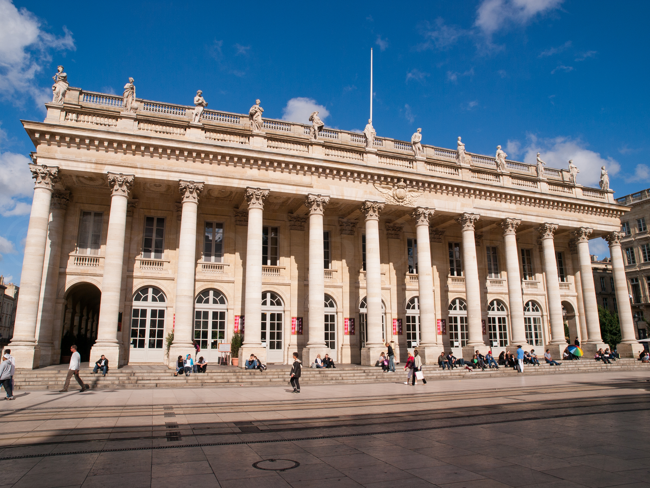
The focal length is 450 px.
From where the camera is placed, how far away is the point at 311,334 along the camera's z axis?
2447cm

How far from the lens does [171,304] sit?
25.7 metres

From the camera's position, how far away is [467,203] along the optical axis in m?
29.7

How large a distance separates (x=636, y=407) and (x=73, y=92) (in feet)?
91.3

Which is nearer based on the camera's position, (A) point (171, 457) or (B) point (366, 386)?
(A) point (171, 457)

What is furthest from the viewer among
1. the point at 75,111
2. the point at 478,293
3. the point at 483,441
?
the point at 478,293

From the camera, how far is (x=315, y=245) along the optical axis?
1001 inches

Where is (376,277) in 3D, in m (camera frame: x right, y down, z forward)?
(2.98, 1.92, 26.14)

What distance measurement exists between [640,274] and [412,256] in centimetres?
3182

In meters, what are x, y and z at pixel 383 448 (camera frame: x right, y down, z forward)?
(0.93, 3.26, 7.23)

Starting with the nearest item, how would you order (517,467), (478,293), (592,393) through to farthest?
(517,467), (592,393), (478,293)

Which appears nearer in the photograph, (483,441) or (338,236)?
(483,441)

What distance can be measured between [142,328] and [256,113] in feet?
45.0

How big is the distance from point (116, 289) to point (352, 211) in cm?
1451

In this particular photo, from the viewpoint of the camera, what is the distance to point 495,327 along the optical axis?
33281mm

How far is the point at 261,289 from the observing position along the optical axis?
25.9 meters

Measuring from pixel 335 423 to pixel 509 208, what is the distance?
83.3 ft

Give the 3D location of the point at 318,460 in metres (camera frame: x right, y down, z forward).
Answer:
(-0.10, 3.10, 6.48)

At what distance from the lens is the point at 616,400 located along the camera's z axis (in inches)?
508

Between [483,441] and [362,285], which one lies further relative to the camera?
[362,285]

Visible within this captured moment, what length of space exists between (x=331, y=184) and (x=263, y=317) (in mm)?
9016

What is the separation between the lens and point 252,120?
2545 cm

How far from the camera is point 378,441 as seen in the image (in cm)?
778
